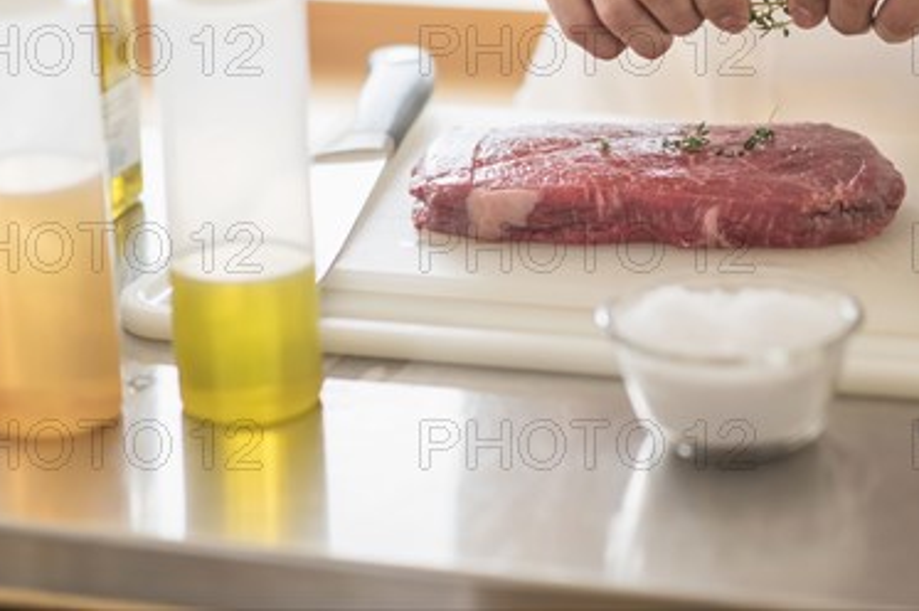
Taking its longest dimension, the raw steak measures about 0.7 ft.
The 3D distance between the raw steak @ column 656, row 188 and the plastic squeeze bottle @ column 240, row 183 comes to 0.8 ft.
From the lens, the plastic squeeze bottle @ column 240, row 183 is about 4.2 ft away.
